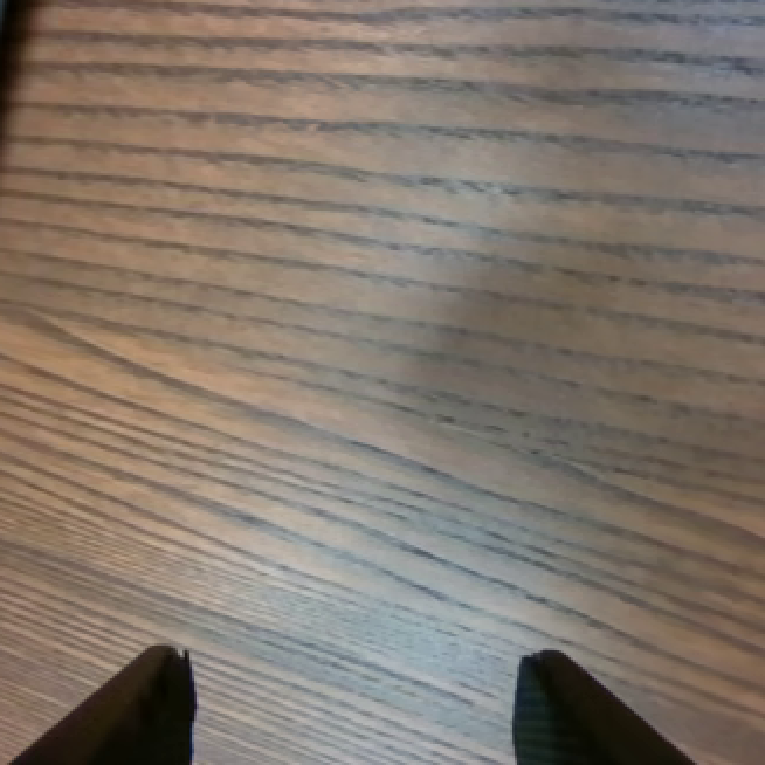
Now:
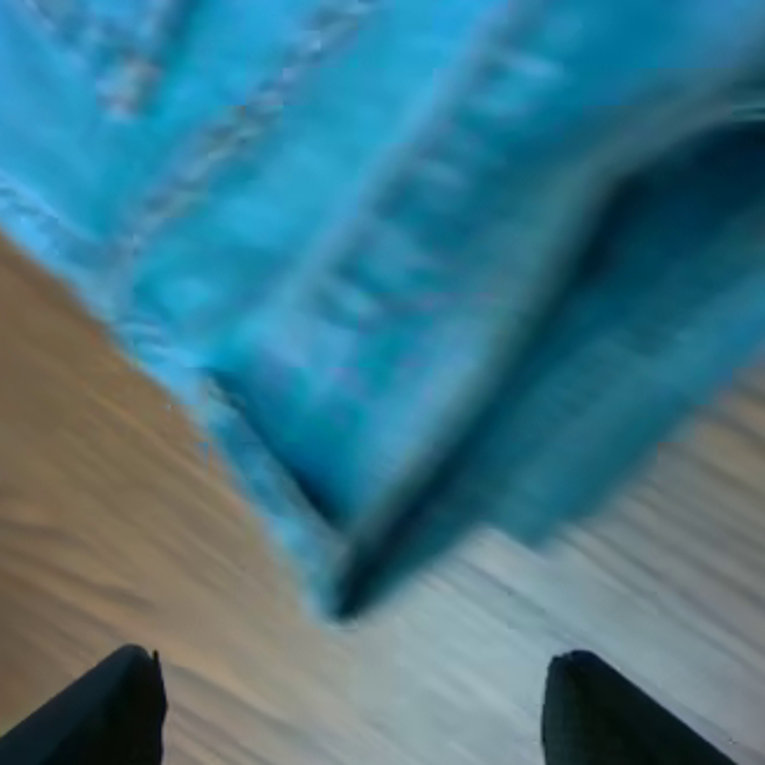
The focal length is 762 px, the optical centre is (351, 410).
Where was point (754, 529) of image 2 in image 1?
[145, 432]
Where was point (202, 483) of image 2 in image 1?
out of view
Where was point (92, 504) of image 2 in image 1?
out of view
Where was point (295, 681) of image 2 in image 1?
out of view
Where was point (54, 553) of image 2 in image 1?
out of view
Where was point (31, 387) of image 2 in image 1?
out of view
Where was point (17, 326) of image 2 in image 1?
out of view
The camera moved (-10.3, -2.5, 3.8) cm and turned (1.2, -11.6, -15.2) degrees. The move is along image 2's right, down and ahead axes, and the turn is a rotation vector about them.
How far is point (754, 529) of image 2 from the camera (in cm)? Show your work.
Same point in image 1: (145, 432)
Lens distortion: small
Without the rotation = (145, 432) rotated by (-1.2, 11.6, 15.2) degrees = (302, 414)
Shift in x = 302 - 754 = -452 px
Pixels from centre = 302 - 351 = -49 px
Depth = (focal length × move right - pixels from centre × move ahead) / shift = (762 × (-10.3) - (-49) × 3.8) / (-452) = (-7848.6 - (-186.2)) / (-452) = -7662.4 / (-452) = 17.0 cm
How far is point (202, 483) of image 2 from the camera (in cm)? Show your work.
Same point in image 1: out of view, so can't triangulate
Depth by eye ≈ 25.1 cm
